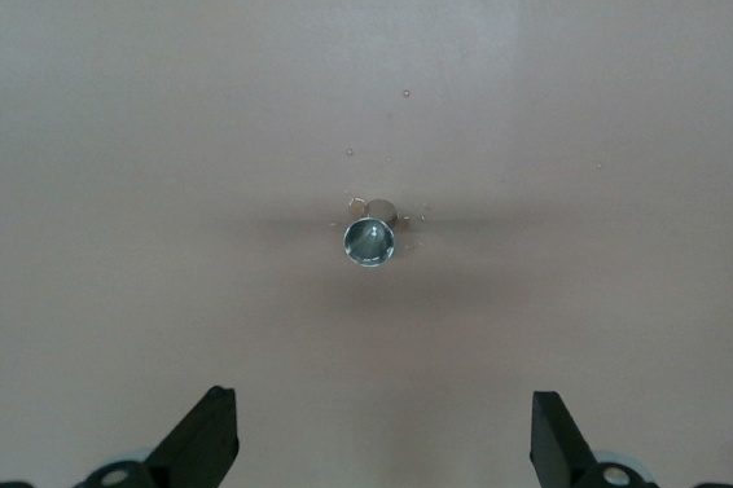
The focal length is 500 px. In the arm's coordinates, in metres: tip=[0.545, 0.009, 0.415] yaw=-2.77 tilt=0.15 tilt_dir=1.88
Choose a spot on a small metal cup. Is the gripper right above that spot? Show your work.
Small metal cup: pixel (372, 240)
Where the gripper would land: (413, 175)
Gap right in the image ~ -0.040 m
Gap up in the image ~ -0.051 m
Image right, in the arm's axes = (cos(yaw), sin(yaw)) = (cos(-2.77), sin(-2.77)) = (-0.932, -0.363)
Image up, in the arm's axes = (-sin(yaw), cos(yaw)) = (0.363, -0.932)
Move = gap right * image right + gap up * image up = -0.040 * (-0.932, -0.363) + (-0.051) * (0.363, -0.932) = (0.019, 0.062) m
Target = tip + move = (0.545, 0.009) + (0.019, 0.062) = (0.564, 0.071) m
Distance to move = sqrt(0.019**2 + 0.062**2) = 0.065 m
Lined up (within 0.02 m)? 0.065 >= 0.02, so no
